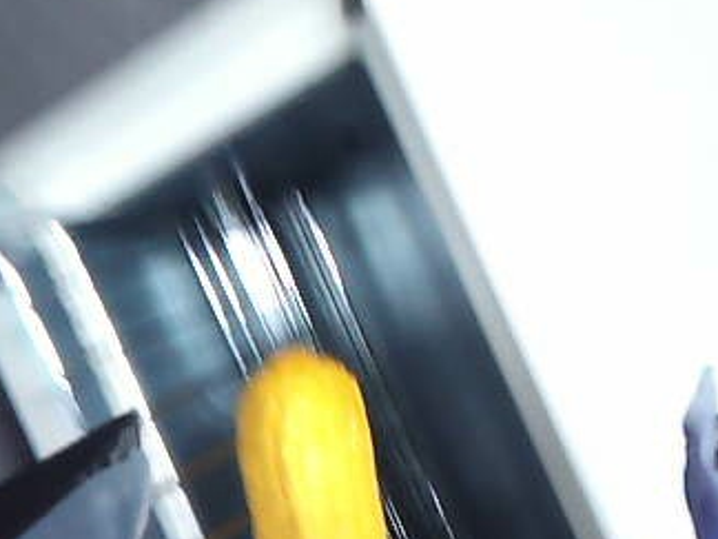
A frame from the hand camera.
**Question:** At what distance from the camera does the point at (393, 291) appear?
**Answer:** 492mm

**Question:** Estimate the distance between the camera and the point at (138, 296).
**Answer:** 411mm

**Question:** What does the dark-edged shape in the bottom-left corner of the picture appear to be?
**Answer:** Part of the gripper

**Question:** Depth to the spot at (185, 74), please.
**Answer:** 319mm

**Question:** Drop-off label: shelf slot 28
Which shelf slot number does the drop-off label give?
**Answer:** Slot 28

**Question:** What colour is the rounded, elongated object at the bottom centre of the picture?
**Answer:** Yellow

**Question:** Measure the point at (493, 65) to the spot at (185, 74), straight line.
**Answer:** 103mm

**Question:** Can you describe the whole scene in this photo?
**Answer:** A blurry close-up shows a yellow, rounded object in front of a dark, shiny recess with bright streaks of reflected light. A pale frame borders the recess, and a bright white area fills the upper right. Parts of what looks like a gripper show at the lower left and right edges.

